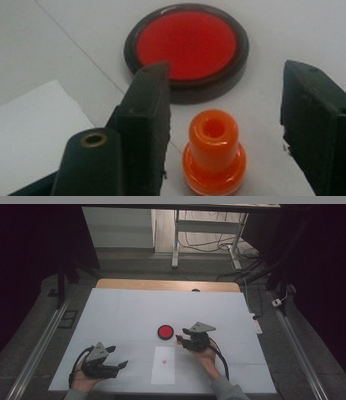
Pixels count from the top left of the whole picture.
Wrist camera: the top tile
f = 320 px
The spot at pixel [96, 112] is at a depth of 17 centimeters.
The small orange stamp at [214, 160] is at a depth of 12 centimeters.
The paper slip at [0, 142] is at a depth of 16 centimeters.
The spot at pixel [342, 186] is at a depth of 7 centimeters.
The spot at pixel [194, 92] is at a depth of 15 centimeters.
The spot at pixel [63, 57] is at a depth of 19 centimeters.
